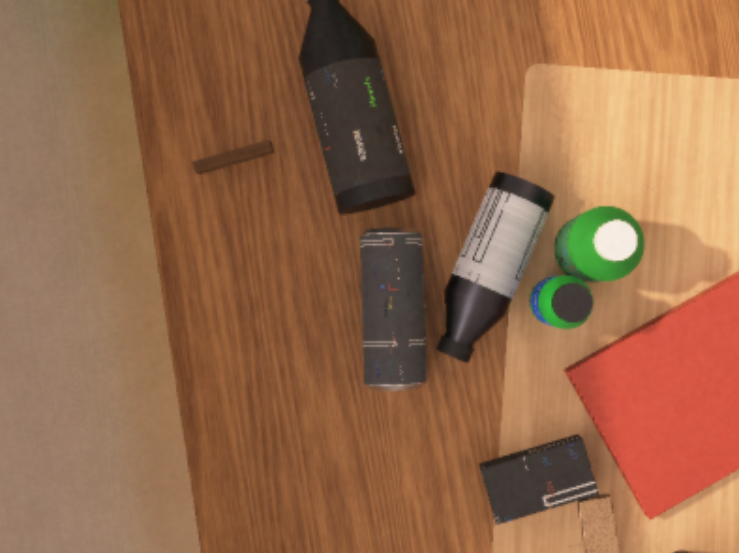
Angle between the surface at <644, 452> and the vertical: 90°
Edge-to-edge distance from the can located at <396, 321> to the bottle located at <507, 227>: 0.9 centimetres
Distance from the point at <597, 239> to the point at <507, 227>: 9.8 centimetres
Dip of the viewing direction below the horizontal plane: 86°
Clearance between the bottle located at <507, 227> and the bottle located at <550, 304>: 1.5 centimetres
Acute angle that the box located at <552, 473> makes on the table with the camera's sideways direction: 16°
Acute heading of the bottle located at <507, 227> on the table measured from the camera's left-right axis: 67°
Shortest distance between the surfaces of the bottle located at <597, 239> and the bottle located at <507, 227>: 1.6 centimetres
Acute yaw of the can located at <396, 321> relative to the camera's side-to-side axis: 88°
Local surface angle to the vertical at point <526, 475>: 90°
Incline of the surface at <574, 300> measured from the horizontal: 0°
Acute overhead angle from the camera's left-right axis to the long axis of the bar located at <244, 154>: 16°
